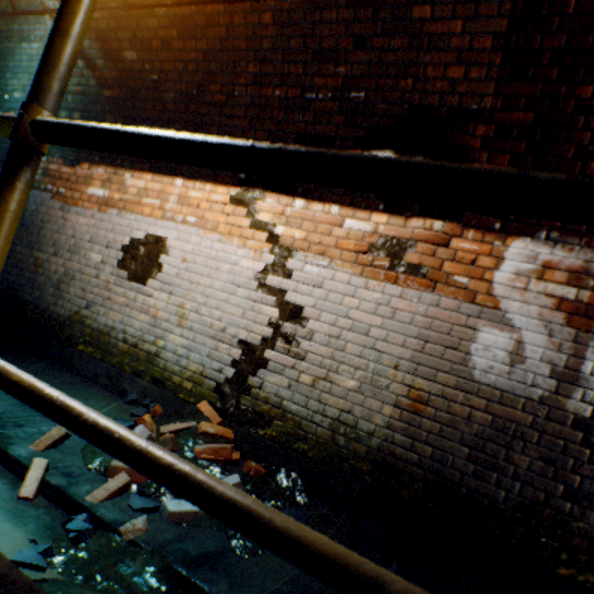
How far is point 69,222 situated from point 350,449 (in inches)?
175

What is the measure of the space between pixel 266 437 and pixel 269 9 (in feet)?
12.0

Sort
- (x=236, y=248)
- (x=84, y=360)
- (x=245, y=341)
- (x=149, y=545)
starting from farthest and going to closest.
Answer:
(x=84, y=360) > (x=236, y=248) > (x=245, y=341) > (x=149, y=545)

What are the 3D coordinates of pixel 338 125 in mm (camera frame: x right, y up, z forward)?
(358, 1447, 4382)

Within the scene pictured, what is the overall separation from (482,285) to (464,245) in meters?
0.35

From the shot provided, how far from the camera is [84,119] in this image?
242 inches

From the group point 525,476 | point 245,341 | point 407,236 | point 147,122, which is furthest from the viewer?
point 147,122

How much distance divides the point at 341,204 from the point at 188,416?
2322mm

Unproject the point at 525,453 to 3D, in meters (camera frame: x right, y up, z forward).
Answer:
(1.58, -1.09, 3.19)

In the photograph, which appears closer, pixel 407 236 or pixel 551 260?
pixel 551 260

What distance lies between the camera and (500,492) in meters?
3.19

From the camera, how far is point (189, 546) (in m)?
2.77

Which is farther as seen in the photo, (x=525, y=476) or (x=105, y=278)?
(x=105, y=278)

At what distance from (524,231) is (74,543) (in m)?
3.54

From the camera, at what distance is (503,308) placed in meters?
3.52

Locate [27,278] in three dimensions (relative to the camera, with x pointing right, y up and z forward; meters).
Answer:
(-3.40, 0.20, 6.14)

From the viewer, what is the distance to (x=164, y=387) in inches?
186

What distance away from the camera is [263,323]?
4.39m

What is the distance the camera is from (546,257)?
137 inches

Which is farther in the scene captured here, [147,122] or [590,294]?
[147,122]

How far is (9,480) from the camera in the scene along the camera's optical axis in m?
3.15

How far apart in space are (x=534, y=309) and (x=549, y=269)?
30 centimetres

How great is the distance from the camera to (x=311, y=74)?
4.44 meters
